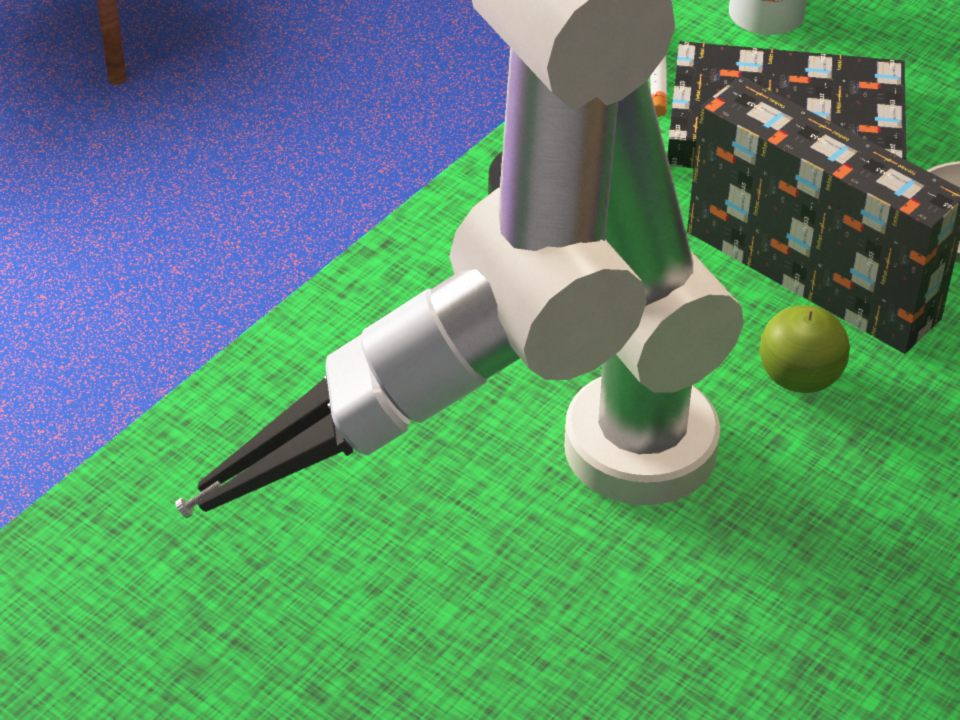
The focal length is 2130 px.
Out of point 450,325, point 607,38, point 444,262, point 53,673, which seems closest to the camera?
point 607,38

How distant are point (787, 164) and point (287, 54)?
159.4cm

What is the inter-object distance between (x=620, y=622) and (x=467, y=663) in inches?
4.76

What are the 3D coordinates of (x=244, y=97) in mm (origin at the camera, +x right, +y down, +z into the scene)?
(-349, -389, 3161)

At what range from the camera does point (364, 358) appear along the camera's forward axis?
144.6 centimetres

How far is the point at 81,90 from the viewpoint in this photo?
316.9cm

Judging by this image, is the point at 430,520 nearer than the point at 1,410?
Yes

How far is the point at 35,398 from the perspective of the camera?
8.930 ft

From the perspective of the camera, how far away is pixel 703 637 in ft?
5.206

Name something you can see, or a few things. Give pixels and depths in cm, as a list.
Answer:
- box [824, 213]: 177.1 cm

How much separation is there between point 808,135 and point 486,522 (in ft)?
1.406

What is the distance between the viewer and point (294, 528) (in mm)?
1657

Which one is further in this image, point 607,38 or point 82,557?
point 82,557

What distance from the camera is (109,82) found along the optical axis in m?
3.182

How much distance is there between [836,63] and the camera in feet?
6.650

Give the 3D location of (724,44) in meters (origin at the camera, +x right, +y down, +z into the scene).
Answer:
(0.241, -0.311, 2.102)

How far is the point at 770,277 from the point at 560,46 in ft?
1.989

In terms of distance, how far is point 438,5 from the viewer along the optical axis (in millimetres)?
3328
